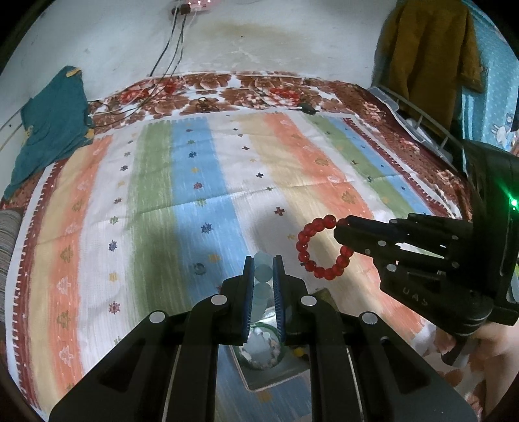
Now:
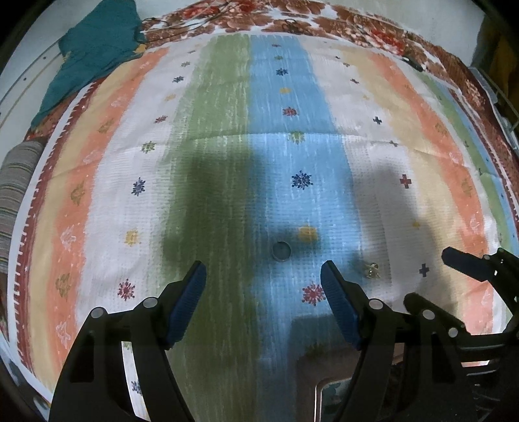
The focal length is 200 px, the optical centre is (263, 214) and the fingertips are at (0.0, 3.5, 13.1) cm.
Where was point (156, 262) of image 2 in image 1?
[131, 287]
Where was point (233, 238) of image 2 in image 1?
[172, 267]
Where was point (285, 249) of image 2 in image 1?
[201, 267]
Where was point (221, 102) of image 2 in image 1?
[154, 186]
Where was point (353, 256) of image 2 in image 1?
[244, 265]
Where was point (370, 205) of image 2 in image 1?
[252, 233]
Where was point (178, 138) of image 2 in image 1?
[131, 213]
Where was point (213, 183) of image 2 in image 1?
[157, 238]
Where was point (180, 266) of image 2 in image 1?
[145, 287]
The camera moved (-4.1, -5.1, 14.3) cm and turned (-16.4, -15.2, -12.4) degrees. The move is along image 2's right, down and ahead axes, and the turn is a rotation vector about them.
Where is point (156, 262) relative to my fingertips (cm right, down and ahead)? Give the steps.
Match in image 1: (131, 287)
Lens distortion: too large to triangulate
Depth ~ 17.1 cm
Right of the camera ~ -10.4 cm
Down from the camera ~ 4.6 cm
From the fingertips = (right, down, depth) - fingertips = (-10.4, 4.6, 17.1) - (0.0, 3.5, 13.1) = (-10.4, 1.1, 4.0) cm
If I closed now, would that point be between the fingertips? no
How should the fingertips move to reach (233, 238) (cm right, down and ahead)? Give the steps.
Match in image 1: (172, 267)
Lens distortion: too large to triangulate
Depth ~ 18.4 cm
Right of the camera = (x - centre x) * depth / focal length = (233 - 263) * 18.4 / 200 = -2.8 cm
Down from the camera = (y - centre y) * depth / focal length = (238 - 214) * 18.4 / 200 = 2.2 cm
From the fingertips = (right, down, depth) - fingertips = (-2.8, 2.2, 18.4) - (0.0, 3.5, 13.1) = (-2.8, -1.3, 5.3) cm
If I closed now, would that point be between the fingertips? no
